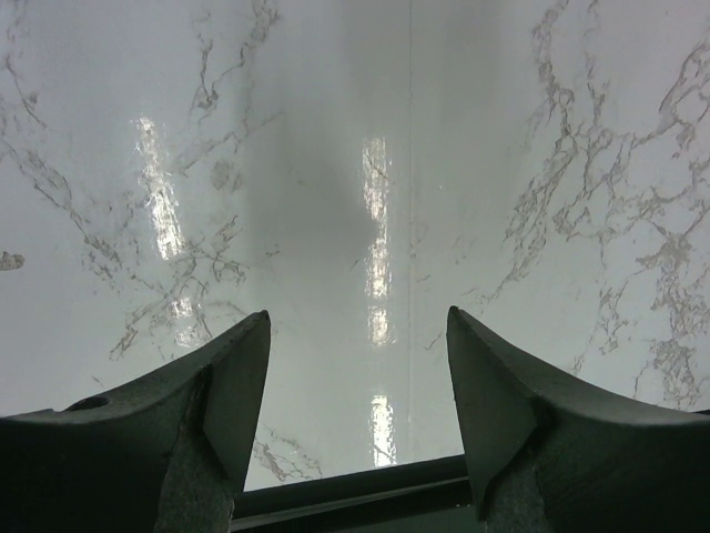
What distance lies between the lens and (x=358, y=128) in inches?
7.18

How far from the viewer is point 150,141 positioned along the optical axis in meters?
0.169

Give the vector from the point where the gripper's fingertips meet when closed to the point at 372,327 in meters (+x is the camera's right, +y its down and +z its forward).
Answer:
(0.007, 0.010, 0.066)

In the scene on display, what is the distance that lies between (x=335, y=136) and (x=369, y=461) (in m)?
0.176

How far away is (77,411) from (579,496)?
0.255ft

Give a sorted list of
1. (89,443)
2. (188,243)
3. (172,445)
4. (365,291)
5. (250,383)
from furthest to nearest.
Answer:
(365,291), (188,243), (250,383), (172,445), (89,443)

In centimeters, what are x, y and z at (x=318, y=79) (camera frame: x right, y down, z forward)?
(-1.7, -7.5, 17.3)

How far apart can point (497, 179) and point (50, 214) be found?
19.0 centimetres

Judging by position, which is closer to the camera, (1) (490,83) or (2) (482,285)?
(1) (490,83)

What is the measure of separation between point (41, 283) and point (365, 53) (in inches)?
6.42

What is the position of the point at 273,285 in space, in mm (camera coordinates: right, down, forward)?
(-40, 8, 198)

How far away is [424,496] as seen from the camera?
26.6cm

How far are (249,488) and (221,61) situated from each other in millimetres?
209

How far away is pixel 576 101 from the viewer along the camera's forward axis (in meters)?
0.197

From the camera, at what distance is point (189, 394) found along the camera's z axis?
0.081m

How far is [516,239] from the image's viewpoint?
0.704 ft

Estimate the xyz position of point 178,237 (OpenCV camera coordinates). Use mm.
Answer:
(-77, -13, 183)

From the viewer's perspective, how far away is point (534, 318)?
0.233m

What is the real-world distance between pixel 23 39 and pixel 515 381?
19.1 centimetres

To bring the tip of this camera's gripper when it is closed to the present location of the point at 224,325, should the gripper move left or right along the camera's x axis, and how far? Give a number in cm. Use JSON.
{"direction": "left", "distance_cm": 6.1}

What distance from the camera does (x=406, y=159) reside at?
0.191 meters

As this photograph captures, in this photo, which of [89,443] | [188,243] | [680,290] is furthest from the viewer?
[680,290]

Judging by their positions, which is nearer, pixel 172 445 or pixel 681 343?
pixel 172 445

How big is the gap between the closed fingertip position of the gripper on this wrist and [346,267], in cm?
5.6

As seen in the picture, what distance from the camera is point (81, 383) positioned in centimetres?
19.6

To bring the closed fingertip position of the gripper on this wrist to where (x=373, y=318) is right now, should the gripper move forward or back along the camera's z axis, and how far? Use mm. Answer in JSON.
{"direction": "forward", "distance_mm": 65}

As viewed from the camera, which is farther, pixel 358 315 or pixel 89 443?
pixel 358 315
